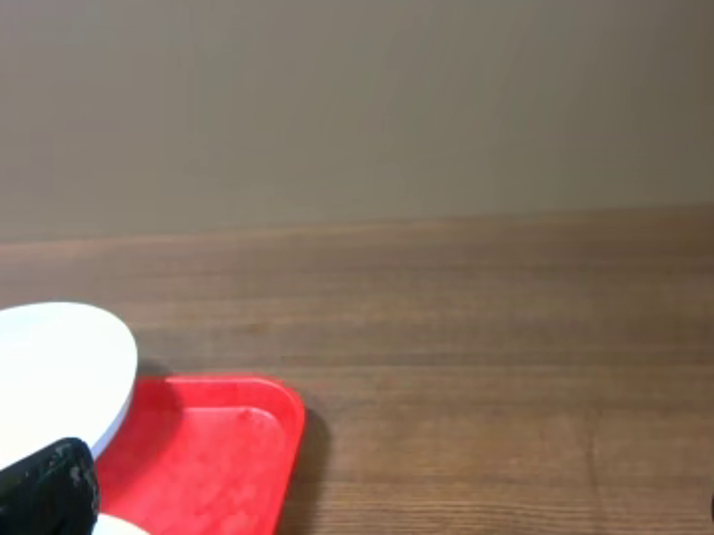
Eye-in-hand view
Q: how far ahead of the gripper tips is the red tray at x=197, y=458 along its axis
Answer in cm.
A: 19.9
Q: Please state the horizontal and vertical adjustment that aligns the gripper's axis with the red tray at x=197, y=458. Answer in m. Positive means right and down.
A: [-0.116, 0.189]
